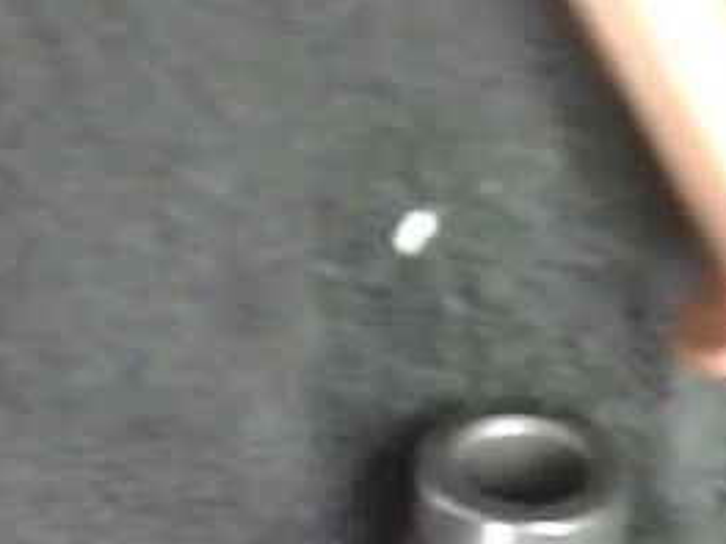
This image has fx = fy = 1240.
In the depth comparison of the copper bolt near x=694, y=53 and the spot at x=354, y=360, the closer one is the copper bolt near x=694, y=53.
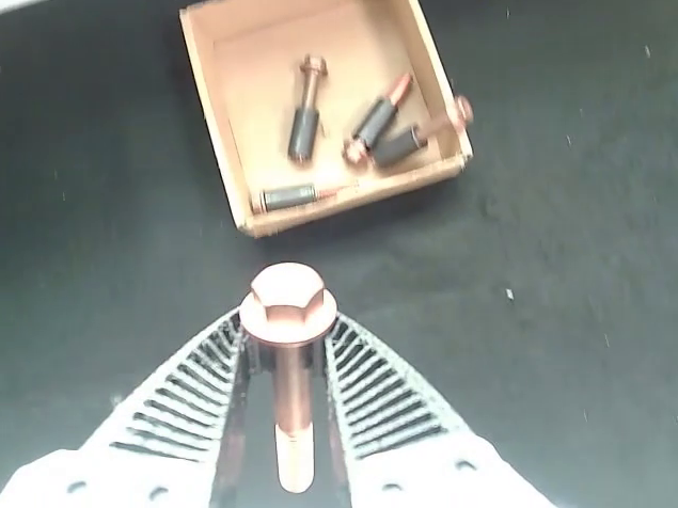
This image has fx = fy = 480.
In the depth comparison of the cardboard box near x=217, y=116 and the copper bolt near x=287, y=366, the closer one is the copper bolt.
